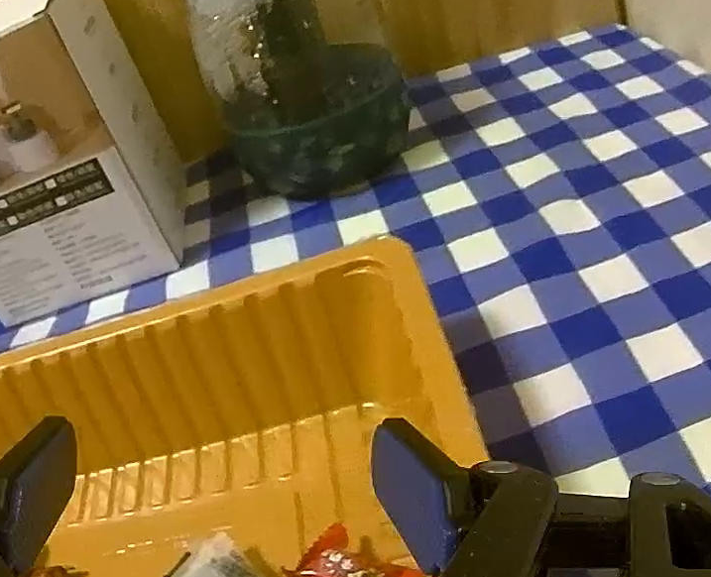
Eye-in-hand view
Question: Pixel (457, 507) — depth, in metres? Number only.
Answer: 0.099

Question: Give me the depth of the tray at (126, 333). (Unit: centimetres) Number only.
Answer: 31.0

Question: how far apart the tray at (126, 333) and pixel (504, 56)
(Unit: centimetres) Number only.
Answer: 39.7

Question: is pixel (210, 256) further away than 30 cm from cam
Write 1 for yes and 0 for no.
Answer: 1

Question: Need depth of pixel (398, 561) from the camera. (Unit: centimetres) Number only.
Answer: 26.2

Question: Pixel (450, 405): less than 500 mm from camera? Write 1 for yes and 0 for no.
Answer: 1

